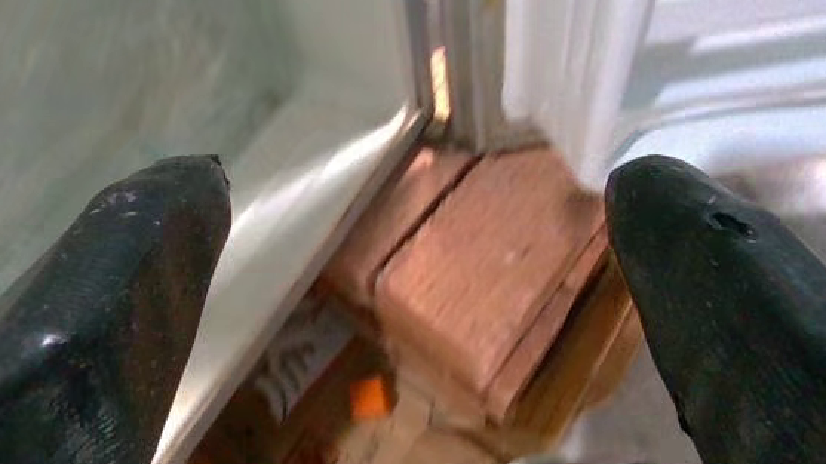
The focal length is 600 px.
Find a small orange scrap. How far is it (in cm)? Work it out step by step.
Pixel: (371, 402)
Opposite edges: (350, 400), (391, 394)
Apparent size = √((391 - 350)² + (400 - 394)²) = 41 px
True size ≈ 3.8 cm
Depth = focal length · true size / apparent size = 600 · 3.8 / 41 = 55.6 cm
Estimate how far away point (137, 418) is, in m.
0.069
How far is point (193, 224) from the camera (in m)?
0.083
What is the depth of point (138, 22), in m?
0.314
